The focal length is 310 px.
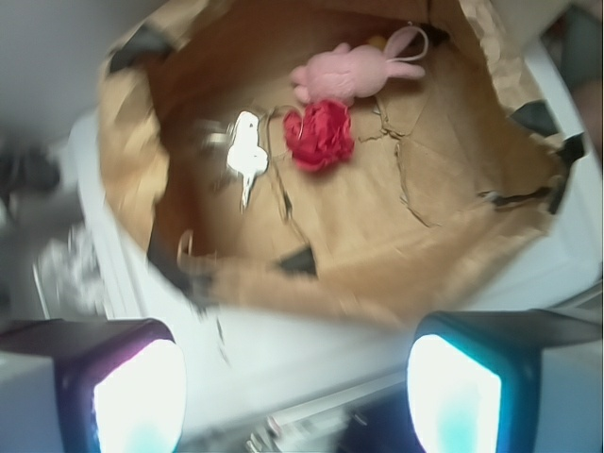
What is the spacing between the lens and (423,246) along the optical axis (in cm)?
24.5

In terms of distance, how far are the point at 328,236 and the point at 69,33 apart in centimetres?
24.6

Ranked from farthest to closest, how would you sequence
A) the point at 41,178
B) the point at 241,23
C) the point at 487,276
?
the point at 41,178
the point at 241,23
the point at 487,276

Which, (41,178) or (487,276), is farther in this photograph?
(41,178)

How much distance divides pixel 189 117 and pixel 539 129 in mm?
249

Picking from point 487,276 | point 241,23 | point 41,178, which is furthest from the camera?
point 41,178

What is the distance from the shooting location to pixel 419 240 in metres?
0.25

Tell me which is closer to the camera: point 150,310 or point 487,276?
point 487,276

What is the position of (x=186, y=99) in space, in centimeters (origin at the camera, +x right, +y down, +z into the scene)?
(-8.5, -11.1, 26.0)

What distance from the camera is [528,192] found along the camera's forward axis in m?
0.19

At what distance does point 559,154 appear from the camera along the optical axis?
13.6 cm

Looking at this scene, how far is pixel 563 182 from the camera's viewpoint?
131 millimetres

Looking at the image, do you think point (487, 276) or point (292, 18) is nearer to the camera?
point (487, 276)

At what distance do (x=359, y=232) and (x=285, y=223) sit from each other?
6.1 cm

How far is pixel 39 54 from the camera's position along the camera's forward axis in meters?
0.21

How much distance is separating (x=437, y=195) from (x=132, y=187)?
0.23 metres

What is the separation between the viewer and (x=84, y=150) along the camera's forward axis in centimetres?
27.8

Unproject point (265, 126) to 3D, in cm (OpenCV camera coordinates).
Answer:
(-1.8, -8.9, 26.7)

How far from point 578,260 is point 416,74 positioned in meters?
0.21

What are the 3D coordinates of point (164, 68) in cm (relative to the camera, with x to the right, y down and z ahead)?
(-8.6, -11.4, 21.3)

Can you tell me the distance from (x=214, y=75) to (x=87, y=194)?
6.11 inches

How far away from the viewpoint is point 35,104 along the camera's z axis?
0.24 metres

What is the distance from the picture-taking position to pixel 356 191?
0.859 feet
